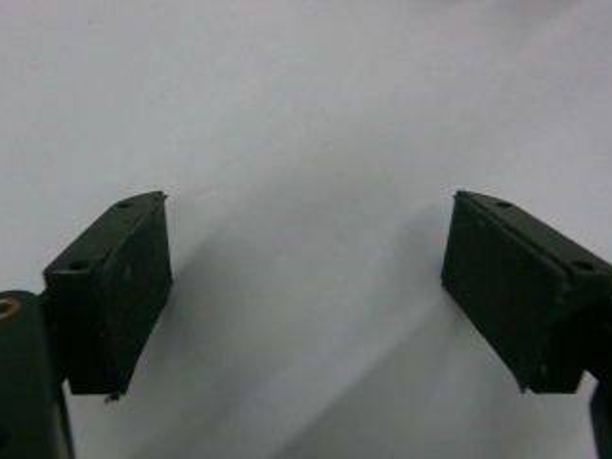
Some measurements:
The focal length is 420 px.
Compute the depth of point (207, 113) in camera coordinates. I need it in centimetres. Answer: Close to 13.0 centimetres.
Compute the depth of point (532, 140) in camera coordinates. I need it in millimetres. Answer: 131 millimetres from the camera.
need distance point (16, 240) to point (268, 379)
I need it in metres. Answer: ~0.083 metres
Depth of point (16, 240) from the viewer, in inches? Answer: It's roughly 4.5 inches from the lens.
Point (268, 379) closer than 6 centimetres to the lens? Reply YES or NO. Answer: NO
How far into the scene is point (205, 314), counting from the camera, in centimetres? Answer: I'd estimate 11.3 centimetres.
